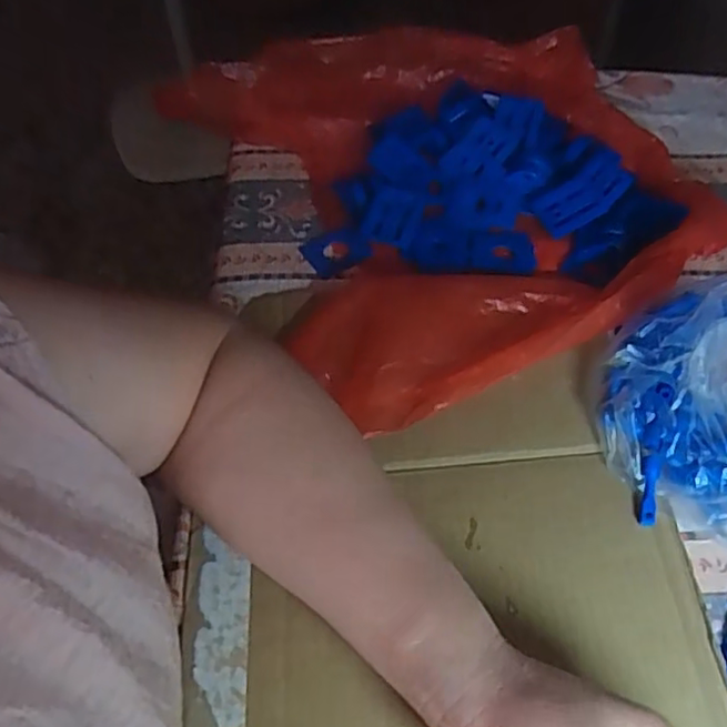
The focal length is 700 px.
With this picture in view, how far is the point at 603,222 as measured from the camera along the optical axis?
48.1 centimetres

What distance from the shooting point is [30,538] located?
0.747ft

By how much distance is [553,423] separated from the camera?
15.36 inches

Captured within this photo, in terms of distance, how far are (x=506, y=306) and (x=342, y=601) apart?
22.1 cm

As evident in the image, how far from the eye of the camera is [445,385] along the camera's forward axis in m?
0.40

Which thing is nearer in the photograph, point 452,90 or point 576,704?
point 576,704

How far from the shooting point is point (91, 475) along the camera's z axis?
0.27 meters

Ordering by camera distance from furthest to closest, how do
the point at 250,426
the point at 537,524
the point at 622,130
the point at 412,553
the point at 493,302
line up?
the point at 622,130, the point at 493,302, the point at 537,524, the point at 250,426, the point at 412,553

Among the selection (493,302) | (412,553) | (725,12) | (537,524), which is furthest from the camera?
(725,12)

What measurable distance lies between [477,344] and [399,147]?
0.19m

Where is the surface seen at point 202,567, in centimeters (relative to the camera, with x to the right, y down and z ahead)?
(-8.0, 10.2, 35.4)

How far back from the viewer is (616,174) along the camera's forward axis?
51.0 cm

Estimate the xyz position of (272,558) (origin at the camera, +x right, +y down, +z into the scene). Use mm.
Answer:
(-40, 88, 318)

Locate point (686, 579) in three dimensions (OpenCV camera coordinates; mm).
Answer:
(164, 110, 336)

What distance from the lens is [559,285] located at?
449mm

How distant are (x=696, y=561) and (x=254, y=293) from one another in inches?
12.10

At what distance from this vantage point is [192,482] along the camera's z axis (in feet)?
1.10

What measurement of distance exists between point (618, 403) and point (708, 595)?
4.24 inches

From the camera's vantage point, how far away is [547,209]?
49.5 cm

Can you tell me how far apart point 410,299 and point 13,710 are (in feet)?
0.97

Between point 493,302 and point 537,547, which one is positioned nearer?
point 537,547

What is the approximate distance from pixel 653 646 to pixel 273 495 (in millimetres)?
193
